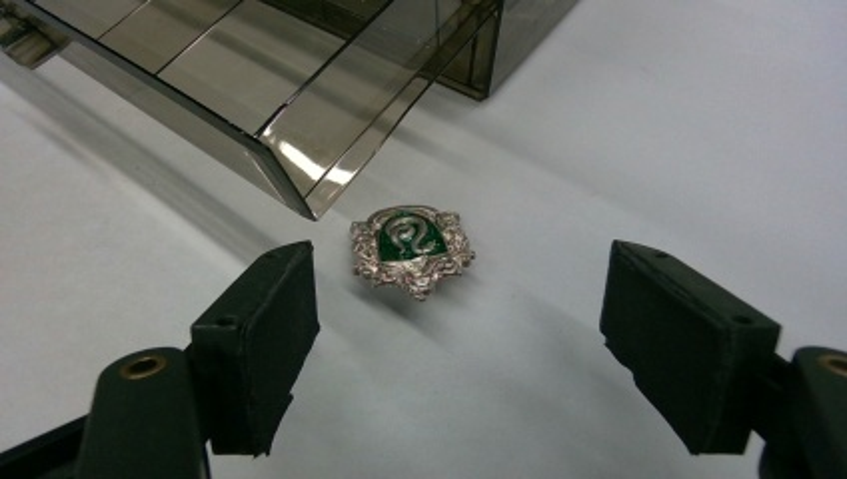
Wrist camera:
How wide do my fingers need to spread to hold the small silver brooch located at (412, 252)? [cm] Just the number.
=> 3.1
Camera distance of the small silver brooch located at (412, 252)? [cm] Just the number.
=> 11.9
